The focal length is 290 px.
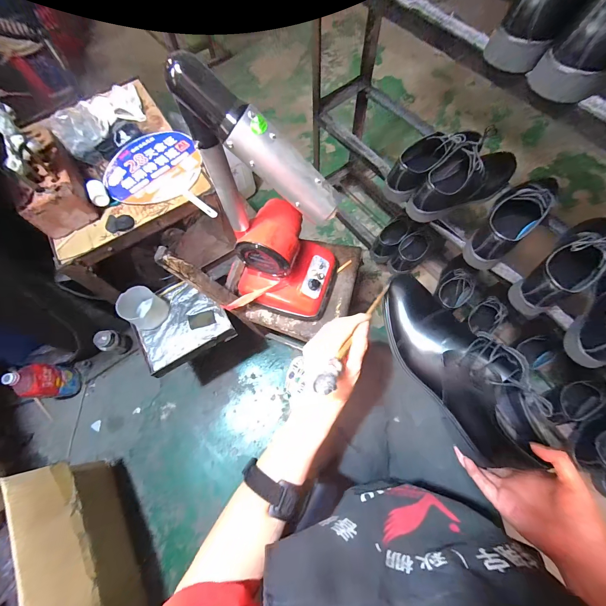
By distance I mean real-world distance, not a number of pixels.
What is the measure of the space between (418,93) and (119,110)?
55.86 inches

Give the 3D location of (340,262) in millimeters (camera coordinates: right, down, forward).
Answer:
(99, -106, 754)

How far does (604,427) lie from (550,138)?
1.11 meters

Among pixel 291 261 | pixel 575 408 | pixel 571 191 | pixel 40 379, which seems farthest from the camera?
pixel 571 191

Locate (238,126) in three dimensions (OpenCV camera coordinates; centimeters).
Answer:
(-7.6, -20.6, 33.6)

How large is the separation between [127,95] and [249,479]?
0.92 m

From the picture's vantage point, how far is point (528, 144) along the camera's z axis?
4.095 ft

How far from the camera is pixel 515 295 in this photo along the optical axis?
0.57 m

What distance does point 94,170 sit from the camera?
2.204 ft

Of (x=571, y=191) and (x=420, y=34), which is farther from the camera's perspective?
(x=571, y=191)

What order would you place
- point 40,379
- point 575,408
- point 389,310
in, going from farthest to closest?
1. point 40,379
2. point 575,408
3. point 389,310

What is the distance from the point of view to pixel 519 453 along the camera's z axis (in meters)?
0.35

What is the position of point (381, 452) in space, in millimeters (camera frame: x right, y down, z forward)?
(131, 251, 480)

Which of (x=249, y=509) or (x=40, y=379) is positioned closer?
(x=249, y=509)

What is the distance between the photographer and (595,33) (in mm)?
308

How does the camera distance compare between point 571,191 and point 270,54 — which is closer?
point 571,191

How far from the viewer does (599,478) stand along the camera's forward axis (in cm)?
69.7

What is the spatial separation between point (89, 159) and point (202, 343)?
0.50 metres

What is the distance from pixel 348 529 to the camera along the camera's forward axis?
0.28 m

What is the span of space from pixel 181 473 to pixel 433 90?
76.44 inches

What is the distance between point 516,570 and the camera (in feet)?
0.81

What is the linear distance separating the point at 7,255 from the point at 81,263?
34.6 cm

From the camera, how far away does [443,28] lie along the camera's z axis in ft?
1.41
